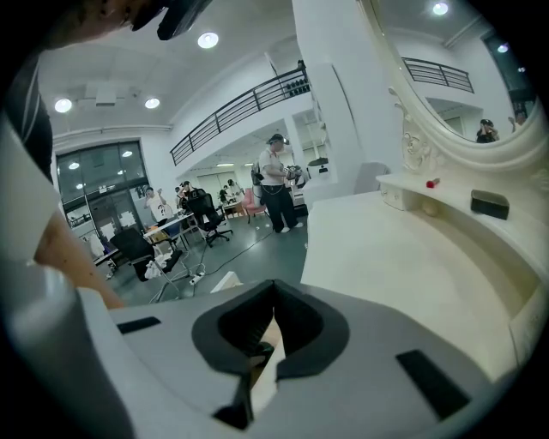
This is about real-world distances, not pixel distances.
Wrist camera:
How far would I have to move to get from the spot at x=301, y=222 to the spot at x=278, y=127 in a straight line?

I get 2.78m.

Do you think the spot at x=177, y=167 or the spot at x=276, y=192 is closer to the camera?

Going with the spot at x=276, y=192.

Is the spot at x=307, y=213 farther from the camera than the spot at x=278, y=127, or is it the other way around?

The spot at x=278, y=127 is deeper.

The spot at x=164, y=177 is how far from the camera?

It's about 4.27m away.

